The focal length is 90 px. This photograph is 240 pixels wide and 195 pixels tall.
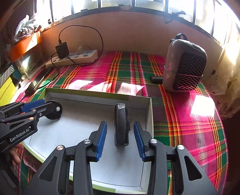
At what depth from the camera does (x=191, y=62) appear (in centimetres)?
13.5

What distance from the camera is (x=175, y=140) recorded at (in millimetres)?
133

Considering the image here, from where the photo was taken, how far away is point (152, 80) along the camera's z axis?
0.232m

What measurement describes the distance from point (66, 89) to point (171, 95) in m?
0.242

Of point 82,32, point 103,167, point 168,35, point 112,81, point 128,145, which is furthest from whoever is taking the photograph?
point 82,32

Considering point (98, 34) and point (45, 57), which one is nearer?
point (98, 34)

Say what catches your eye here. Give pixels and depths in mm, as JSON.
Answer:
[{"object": "grey speaker", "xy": [184, 66], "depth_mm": 144}]

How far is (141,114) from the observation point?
168 mm

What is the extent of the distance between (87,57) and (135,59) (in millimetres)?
182

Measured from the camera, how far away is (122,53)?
1.195 ft

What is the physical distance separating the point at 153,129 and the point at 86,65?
28.6cm

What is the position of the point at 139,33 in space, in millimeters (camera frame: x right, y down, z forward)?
(83, -280, 306)

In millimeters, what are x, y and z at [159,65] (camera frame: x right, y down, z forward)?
(149, -128, 299)

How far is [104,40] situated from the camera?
1.147ft

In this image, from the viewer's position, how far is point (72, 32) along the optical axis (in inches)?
12.42

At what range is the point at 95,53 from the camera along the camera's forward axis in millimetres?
320

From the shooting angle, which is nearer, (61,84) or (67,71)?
(61,84)

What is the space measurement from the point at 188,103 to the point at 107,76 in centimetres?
23.2
